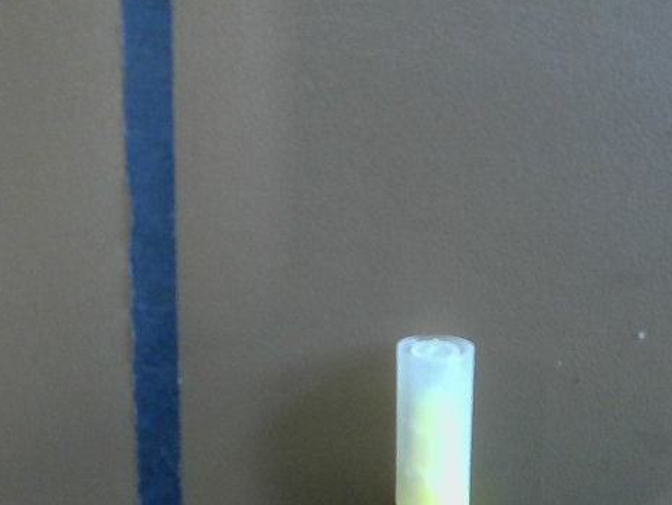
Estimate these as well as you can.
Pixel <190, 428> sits 150 millimeters from the camera.
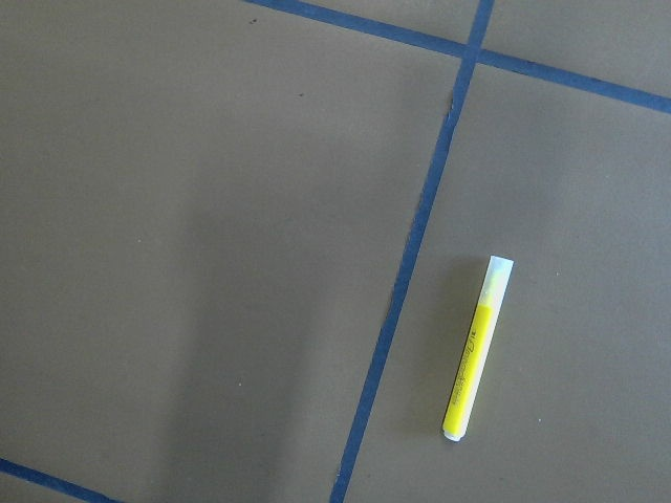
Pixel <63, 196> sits 369 millimeters from the camera.
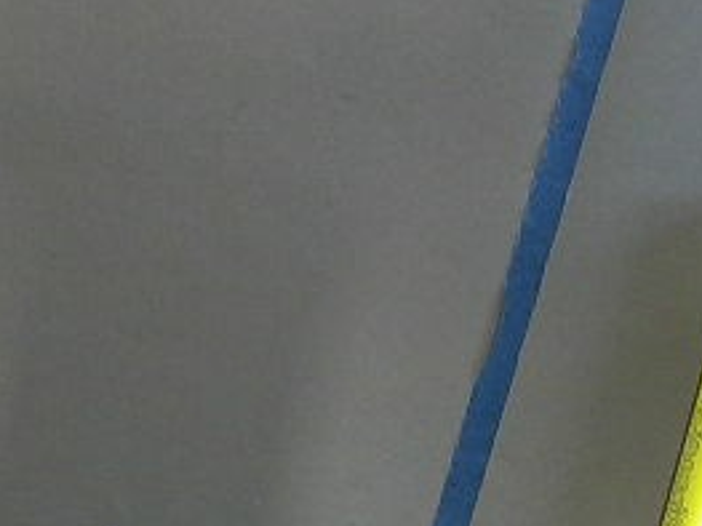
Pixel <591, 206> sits 346 millimeters from the camera.
